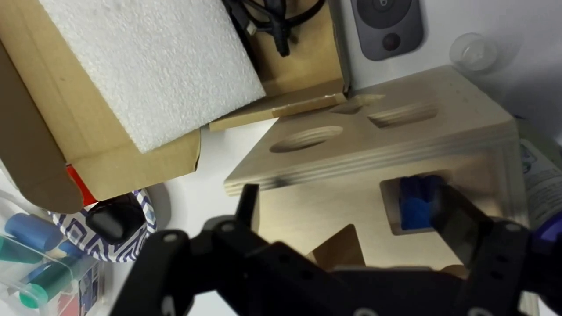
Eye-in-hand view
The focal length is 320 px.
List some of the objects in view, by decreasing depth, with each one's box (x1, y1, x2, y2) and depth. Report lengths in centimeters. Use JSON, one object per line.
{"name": "blue patterned bowl", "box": [49, 189, 157, 262], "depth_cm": 40.5}
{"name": "green marker", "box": [0, 236, 43, 264], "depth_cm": 40.1}
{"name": "clear plastic container", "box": [0, 198, 104, 316], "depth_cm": 37.0}
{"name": "green marker", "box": [20, 257, 80, 309], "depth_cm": 35.3}
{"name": "cardboard box", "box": [209, 0, 349, 131], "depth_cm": 28.0}
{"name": "blue block", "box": [399, 175, 445, 230], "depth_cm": 26.0}
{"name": "cardboard box", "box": [0, 0, 200, 213], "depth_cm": 26.0}
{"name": "gray remote control", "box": [352, 0, 424, 61], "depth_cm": 24.7}
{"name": "white foam sheet", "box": [40, 0, 265, 152], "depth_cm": 24.6}
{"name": "clear plastic container", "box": [450, 33, 498, 71], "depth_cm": 24.0}
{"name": "black cable", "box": [241, 0, 325, 57], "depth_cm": 23.3}
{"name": "wooden shape sorter box", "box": [225, 66, 526, 269], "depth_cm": 15.8}

